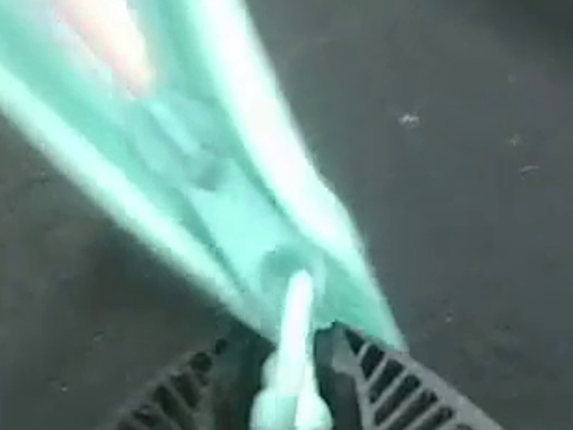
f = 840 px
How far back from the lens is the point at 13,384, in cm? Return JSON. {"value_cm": 25.4}
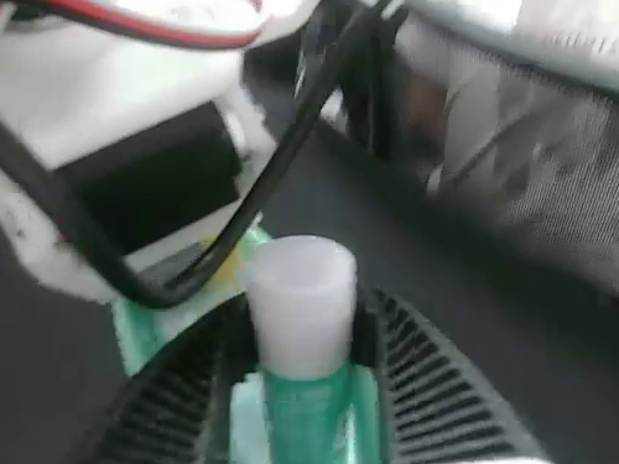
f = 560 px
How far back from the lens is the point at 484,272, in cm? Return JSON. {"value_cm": 46.9}
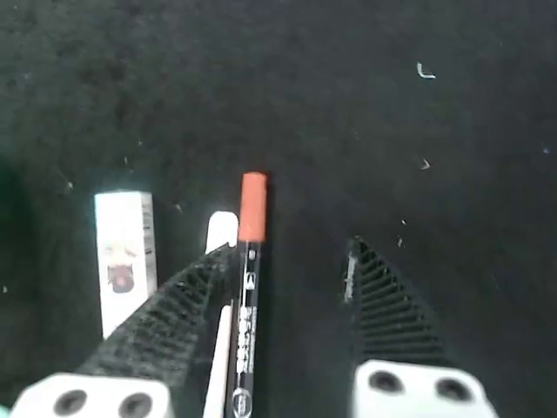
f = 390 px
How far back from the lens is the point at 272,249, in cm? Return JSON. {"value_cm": 15.6}
